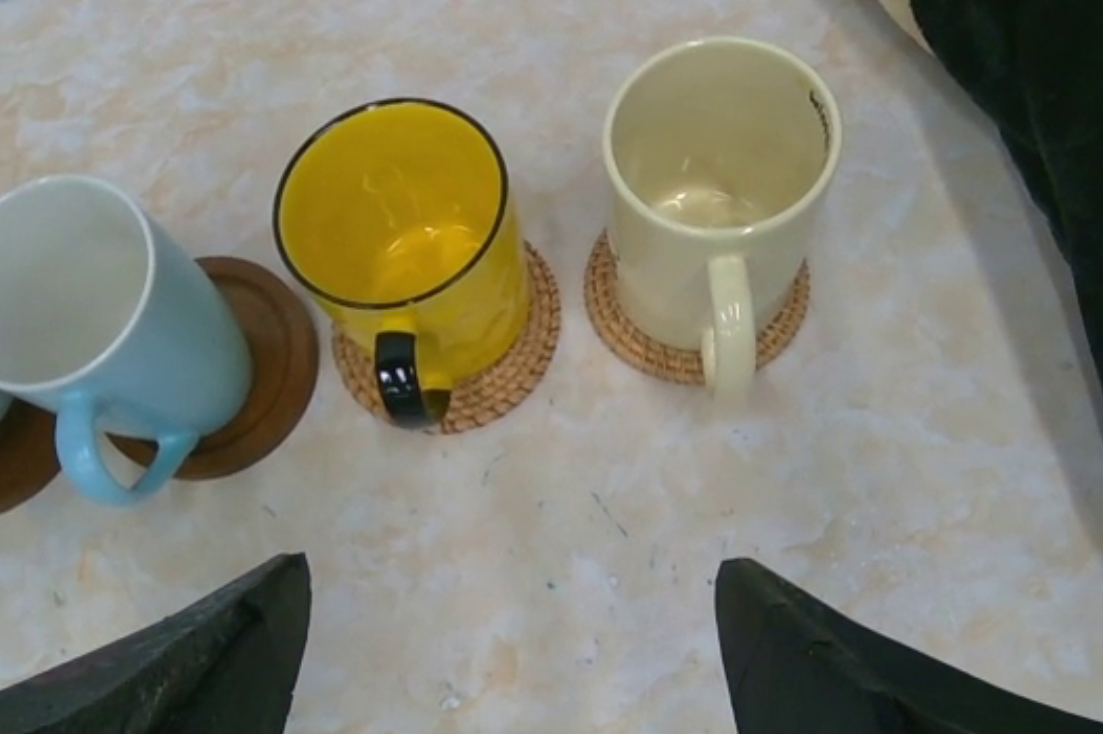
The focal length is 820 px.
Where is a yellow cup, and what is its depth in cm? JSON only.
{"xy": [398, 222], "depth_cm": 36.4}
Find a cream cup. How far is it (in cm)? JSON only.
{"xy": [718, 180], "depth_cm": 35.0}
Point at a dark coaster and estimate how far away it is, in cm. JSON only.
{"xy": [266, 358], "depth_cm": 37.9}
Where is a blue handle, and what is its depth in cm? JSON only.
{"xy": [80, 450], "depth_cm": 27.2}
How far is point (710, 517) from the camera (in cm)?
34.2
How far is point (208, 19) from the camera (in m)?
0.45
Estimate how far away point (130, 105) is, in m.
0.44
